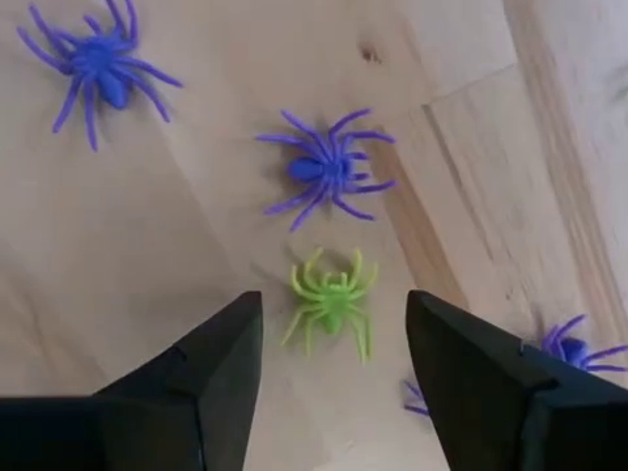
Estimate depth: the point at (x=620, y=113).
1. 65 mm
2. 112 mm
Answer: 2
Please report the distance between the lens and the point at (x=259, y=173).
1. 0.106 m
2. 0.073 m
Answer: 1
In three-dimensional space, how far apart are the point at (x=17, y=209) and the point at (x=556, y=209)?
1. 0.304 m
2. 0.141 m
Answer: 2
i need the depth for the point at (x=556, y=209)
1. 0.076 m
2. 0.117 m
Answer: 2
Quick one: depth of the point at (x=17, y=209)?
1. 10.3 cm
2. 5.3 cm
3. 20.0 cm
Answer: 1
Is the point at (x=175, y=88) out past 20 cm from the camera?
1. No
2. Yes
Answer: 1
